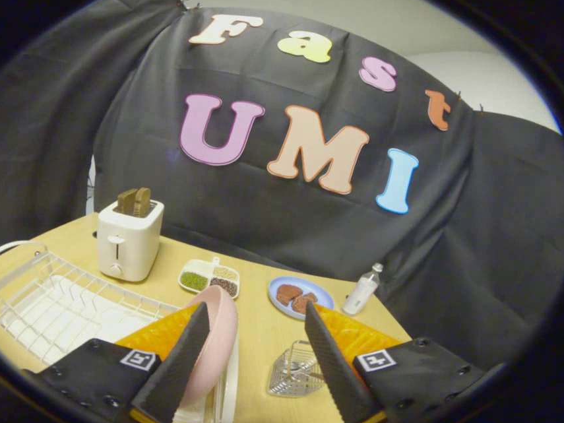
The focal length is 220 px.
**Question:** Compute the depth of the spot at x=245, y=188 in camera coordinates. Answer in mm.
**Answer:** 767

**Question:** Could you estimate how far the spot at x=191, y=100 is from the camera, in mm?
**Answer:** 677

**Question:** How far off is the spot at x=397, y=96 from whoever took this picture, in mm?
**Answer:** 726

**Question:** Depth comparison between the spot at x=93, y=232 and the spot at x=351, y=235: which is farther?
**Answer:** spot at x=351, y=235

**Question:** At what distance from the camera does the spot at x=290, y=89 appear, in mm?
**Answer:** 698

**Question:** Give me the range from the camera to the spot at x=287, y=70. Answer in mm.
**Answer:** 680

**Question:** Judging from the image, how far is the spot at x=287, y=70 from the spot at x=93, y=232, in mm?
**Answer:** 971

